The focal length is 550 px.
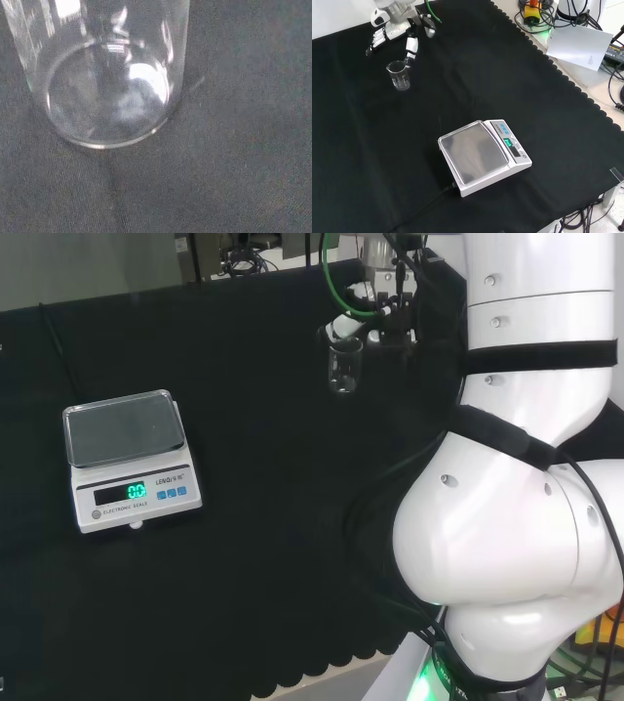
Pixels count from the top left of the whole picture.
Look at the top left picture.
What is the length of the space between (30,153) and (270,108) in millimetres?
106

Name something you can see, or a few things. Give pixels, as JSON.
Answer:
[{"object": "beaker", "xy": [101, 45]}]

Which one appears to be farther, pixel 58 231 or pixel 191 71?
pixel 191 71

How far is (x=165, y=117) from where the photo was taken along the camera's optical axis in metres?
0.236

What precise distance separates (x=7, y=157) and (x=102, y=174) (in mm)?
43

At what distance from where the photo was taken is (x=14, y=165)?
23.0cm

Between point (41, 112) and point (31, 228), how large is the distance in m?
0.052

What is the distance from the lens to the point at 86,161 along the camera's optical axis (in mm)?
231

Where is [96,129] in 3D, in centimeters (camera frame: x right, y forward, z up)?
(-2.4, 22.4, -0.5)

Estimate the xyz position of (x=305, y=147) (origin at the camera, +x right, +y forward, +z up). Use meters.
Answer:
(0.061, 0.233, -0.013)

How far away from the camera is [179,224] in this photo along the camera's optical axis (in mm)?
215

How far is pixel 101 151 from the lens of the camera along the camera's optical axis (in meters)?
0.234

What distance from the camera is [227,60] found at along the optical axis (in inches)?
10.19

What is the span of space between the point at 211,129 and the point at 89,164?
0.054 meters

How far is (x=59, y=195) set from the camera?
0.730ft

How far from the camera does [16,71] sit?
256mm
